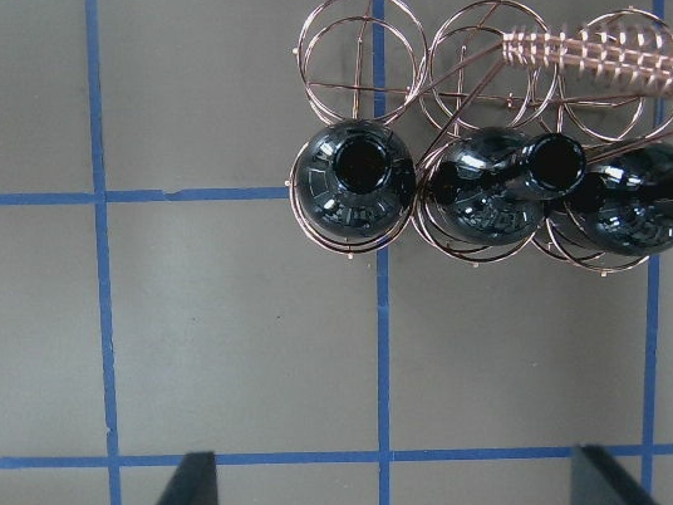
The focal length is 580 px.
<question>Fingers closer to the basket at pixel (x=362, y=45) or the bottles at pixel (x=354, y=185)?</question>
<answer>the bottles</answer>
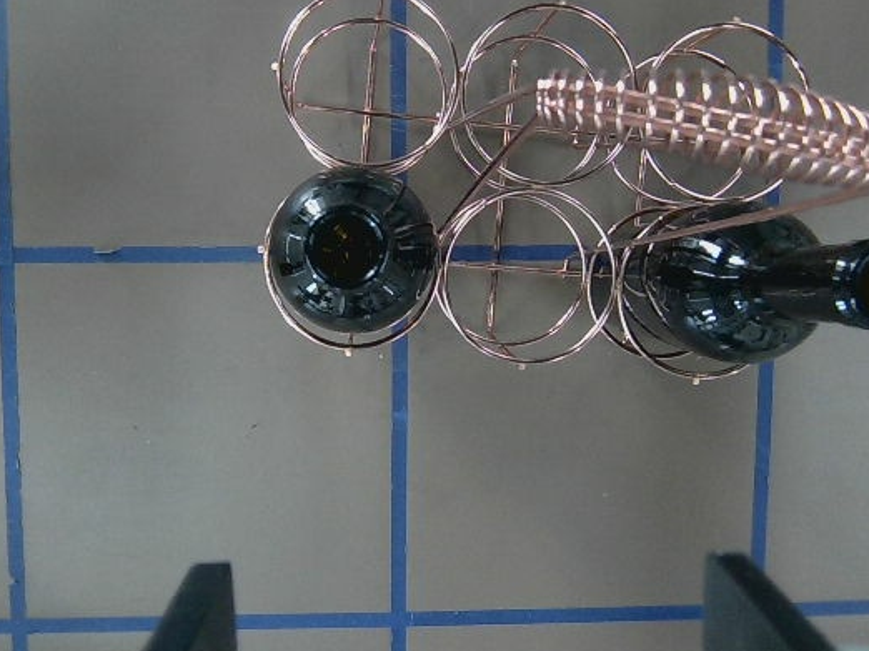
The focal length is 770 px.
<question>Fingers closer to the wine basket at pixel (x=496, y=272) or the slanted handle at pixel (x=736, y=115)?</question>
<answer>the slanted handle</answer>
